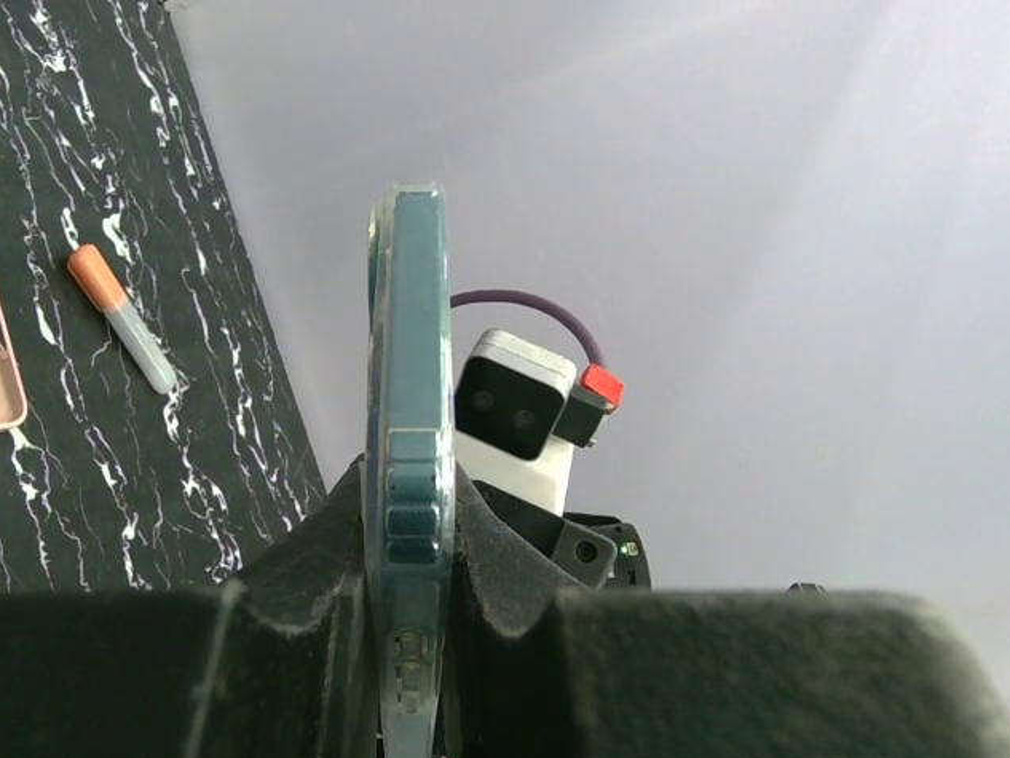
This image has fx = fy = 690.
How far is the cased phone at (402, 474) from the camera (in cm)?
9.1
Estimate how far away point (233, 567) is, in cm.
54.9
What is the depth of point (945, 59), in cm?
63.9
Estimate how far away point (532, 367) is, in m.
0.27
